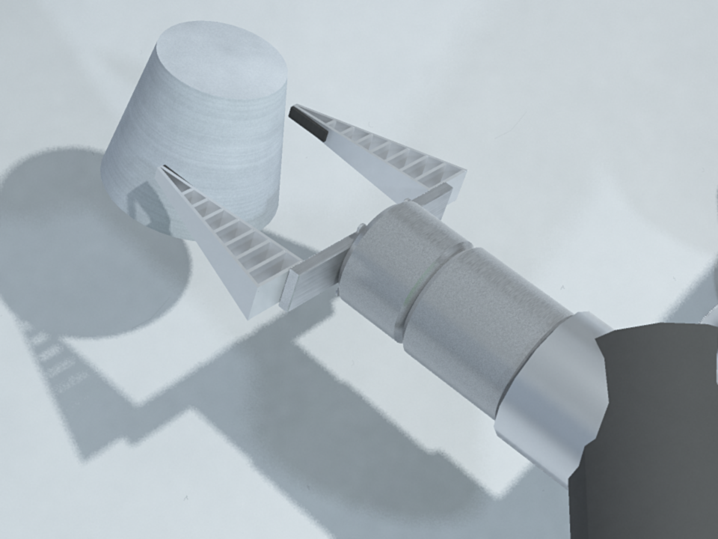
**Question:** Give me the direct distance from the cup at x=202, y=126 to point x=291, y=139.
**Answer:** Approximately 9 in.

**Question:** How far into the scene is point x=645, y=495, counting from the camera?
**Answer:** Approximately 27 in.

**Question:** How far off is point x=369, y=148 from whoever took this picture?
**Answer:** Approximately 34 in.

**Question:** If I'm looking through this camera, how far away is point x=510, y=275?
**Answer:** Approximately 30 in.

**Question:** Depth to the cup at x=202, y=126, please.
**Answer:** Approximately 31 in.

